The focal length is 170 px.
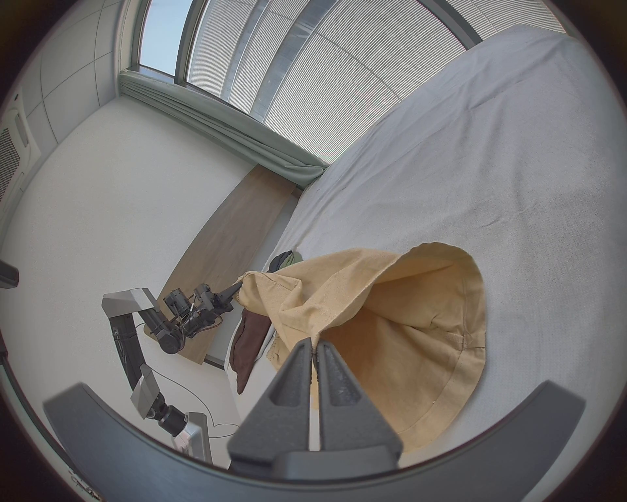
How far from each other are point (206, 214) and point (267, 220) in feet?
1.434

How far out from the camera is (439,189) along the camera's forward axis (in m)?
0.219

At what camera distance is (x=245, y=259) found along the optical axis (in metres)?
1.053

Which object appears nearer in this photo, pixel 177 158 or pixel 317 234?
pixel 317 234

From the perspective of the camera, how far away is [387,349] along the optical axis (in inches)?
5.88

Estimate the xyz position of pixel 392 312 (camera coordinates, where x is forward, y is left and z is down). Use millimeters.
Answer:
(159, -83, 64)

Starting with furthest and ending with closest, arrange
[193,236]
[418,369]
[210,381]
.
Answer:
[193,236]
[210,381]
[418,369]

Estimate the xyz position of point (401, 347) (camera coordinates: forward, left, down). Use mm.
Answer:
(142, -89, 96)

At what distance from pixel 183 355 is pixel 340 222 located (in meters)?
1.052

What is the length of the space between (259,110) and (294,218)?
89.2 cm

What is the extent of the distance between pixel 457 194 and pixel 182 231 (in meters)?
1.283

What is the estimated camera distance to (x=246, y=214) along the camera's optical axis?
3.755ft

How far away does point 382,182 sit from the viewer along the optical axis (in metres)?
0.387

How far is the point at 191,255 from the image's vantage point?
897mm

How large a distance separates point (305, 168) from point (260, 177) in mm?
389

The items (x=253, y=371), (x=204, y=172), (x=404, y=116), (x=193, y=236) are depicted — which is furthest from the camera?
(x=204, y=172)

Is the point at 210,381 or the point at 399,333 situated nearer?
the point at 399,333

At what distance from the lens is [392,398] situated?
4.57 inches

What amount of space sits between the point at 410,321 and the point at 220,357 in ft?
3.544

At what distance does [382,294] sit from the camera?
16.9 cm

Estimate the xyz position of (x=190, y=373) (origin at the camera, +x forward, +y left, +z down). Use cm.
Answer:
(65.5, 65.3, 65.3)

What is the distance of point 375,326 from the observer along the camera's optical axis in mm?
170

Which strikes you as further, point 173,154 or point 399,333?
point 173,154
